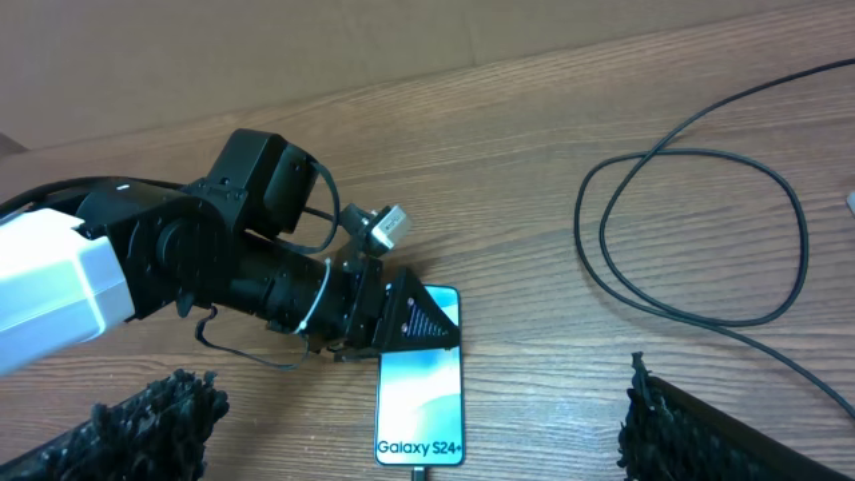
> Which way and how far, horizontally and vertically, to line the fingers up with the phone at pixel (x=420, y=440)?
0.5 cm to the left and 24.3 cm down.
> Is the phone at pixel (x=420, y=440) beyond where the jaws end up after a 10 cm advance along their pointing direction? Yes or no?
Yes
